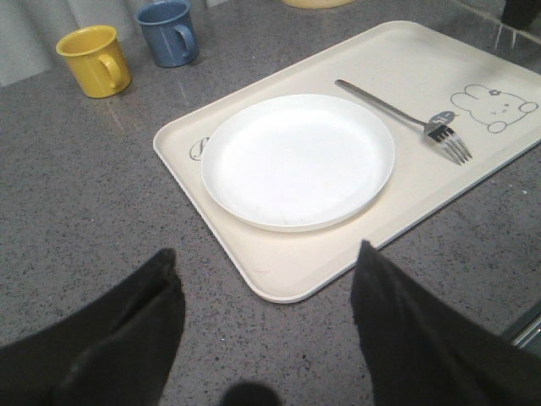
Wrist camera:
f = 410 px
For the yellow mug located at x=90, y=51, the width is 0.066 meters.
The tray located at x=434, y=76 is at a depth of 0.478 meters.
The breadth of the white plate is about 0.180 meters.
The longest visible dimension of the yellow mug located at x=90, y=51 is 0.093 meters.
Of the pair the white plate and the blue mug located at x=164, y=20, the one farther out is the blue mug.
